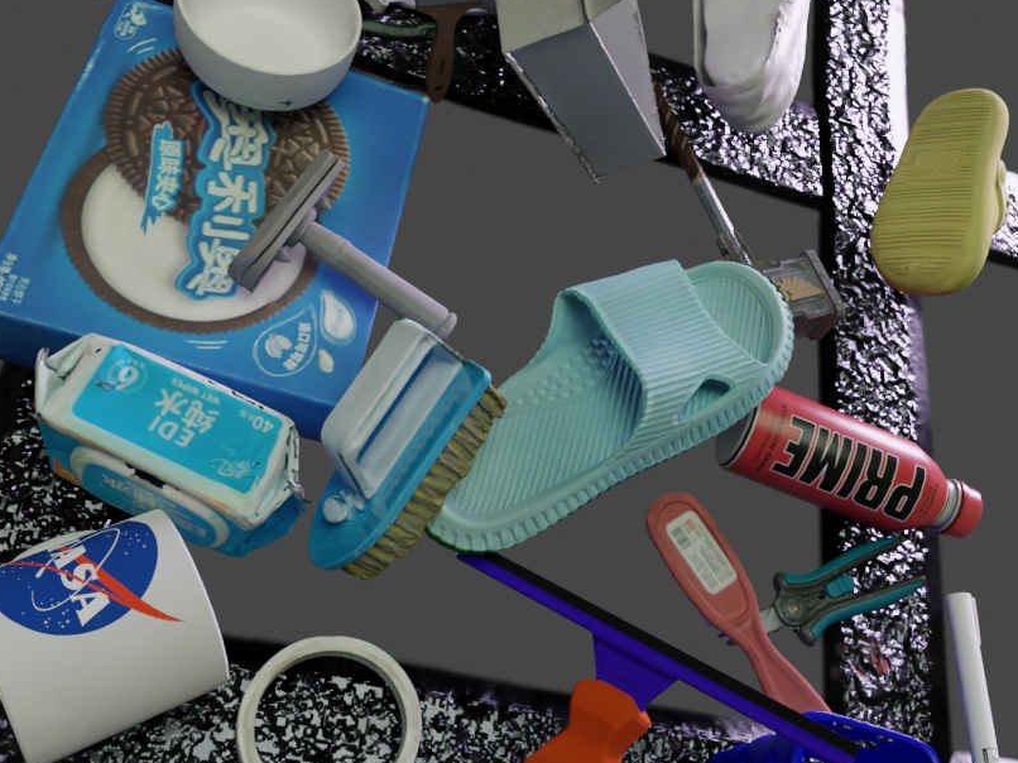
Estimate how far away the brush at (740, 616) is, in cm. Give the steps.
Edges: (659, 497), (802, 712)
Actual span across the line of sight: about 15.4 cm
Apparent span = sqrt((802 - 659)^2 + (712 - 497)^2) = 258 px
Focal length: about 1160 px
Depth = focal length * actual span / apparent span = 1160 * 15.4 / 258 = 69.2 cm
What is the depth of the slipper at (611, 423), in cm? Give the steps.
Edges: (427, 528), (792, 326)
Actual span across the line of sight: about 24.7 cm
Apparent span = sqrt((792 - 427)^2 + (528 - 326)^2) = 417 px
Depth = focal length * actual span / apparent span = 1160 * 24.7 / 417 = 68.7 cm
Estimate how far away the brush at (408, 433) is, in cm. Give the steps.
Edges: (463, 356), (315, 564)
Actual span across the line of sight: about 13.6 cm
Apparent span = sqrt((463 - 315)^2 + (564 - 356)^2) = 255 px
Depth = focal length * actual span / apparent span = 1160 * 13.6 / 255 = 61.9 cm
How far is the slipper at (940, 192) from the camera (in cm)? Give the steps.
Edges: (993, 92), (904, 293)
Actual span across the line of sight: about 17.2 cm
Apparent span = sqrt((993 - 904)^2 + (293 - 92)^2) = 220 px
Depth = focal length * actual span / apparent span = 1160 * 17.2 / 220 = 90.7 cm
